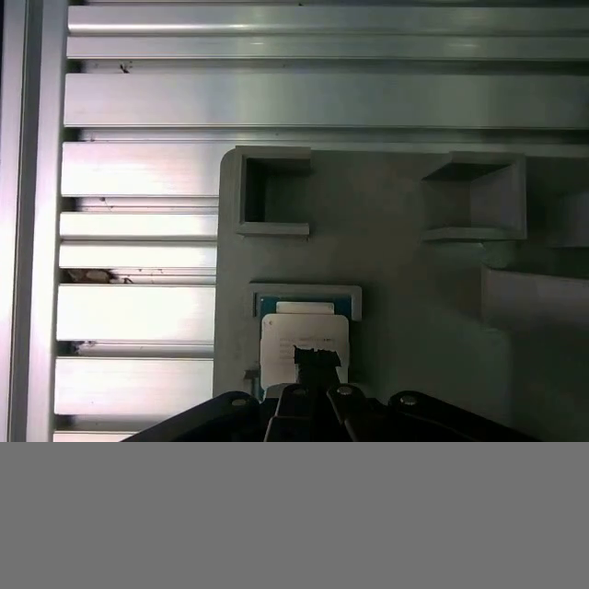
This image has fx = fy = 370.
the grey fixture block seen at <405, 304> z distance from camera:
192 millimeters.
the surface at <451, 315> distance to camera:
191 millimeters.
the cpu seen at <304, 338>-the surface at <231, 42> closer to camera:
The cpu seen at <304, 338>.
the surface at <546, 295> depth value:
146 millimeters.
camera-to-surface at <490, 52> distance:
205 millimeters.
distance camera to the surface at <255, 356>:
187 millimeters.
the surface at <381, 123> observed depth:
203 millimeters.
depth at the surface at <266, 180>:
195 millimeters.
